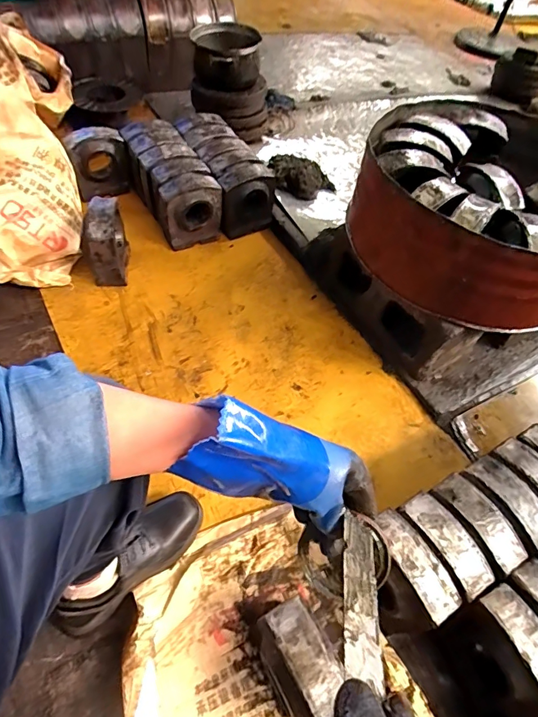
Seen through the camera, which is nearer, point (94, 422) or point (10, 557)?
point (94, 422)

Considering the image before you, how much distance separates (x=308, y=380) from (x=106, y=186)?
2.729ft

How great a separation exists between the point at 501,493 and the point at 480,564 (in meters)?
0.118

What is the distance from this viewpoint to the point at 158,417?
1.090 ft

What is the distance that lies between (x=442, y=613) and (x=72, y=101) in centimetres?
164.7

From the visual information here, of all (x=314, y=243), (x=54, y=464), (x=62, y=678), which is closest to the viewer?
(x=54, y=464)

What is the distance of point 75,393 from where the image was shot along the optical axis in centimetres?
30.6

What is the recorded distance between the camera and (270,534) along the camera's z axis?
727 mm

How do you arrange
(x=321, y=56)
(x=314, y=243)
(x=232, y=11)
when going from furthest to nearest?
(x=321, y=56) → (x=232, y=11) → (x=314, y=243)

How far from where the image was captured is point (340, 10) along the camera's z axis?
2.047 m

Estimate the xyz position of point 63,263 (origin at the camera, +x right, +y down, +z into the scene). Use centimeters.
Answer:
(-51.2, -23.6, 105.5)

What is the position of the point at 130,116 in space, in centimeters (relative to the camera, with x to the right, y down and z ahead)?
(-46.9, -82.0, 143.8)

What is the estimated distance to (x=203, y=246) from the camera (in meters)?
1.178

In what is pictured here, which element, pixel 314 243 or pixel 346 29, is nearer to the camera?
pixel 314 243

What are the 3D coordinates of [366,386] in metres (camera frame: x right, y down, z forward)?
(0.220, 0.063, 0.960)

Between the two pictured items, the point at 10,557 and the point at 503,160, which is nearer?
the point at 10,557

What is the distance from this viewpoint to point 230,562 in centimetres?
70.8

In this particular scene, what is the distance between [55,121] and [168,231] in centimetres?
66.8

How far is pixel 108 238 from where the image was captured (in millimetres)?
953

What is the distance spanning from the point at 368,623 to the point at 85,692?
530 mm

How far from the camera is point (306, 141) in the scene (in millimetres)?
1447

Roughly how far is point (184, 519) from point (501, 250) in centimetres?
68.7

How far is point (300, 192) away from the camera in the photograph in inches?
49.14
